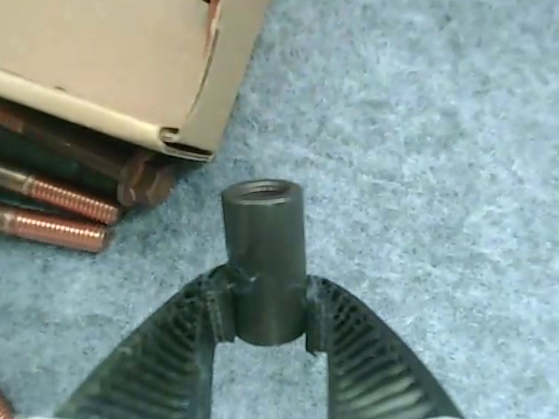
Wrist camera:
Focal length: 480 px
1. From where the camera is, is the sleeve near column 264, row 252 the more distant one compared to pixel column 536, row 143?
no
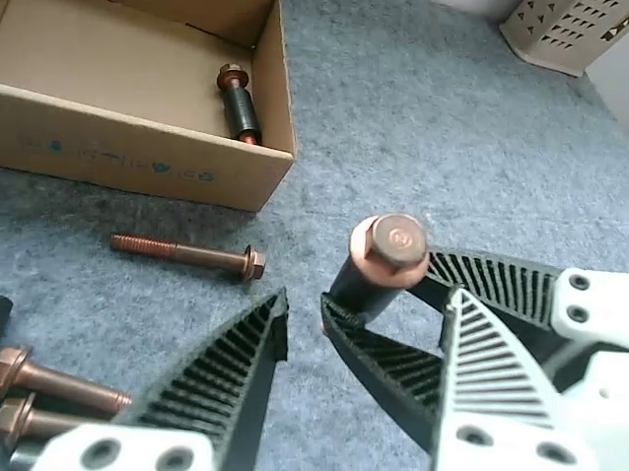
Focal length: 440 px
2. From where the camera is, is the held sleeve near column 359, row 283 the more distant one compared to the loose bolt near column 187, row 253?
no
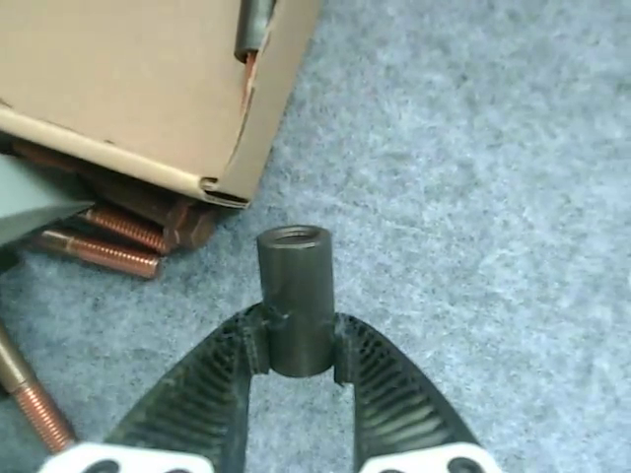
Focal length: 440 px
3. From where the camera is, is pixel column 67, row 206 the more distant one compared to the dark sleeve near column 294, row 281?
yes
